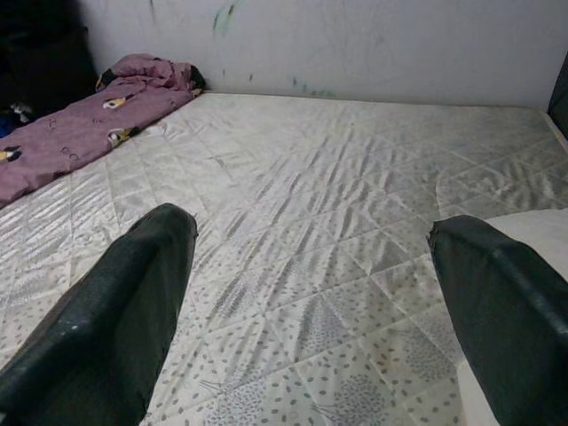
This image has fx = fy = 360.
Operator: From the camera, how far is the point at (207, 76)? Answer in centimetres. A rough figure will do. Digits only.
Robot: 152
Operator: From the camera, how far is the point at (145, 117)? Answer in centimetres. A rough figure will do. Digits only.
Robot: 127
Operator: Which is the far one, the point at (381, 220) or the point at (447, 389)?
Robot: point at (381, 220)
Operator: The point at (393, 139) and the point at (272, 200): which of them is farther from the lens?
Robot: point at (393, 139)
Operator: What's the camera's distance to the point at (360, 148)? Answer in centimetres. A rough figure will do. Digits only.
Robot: 102
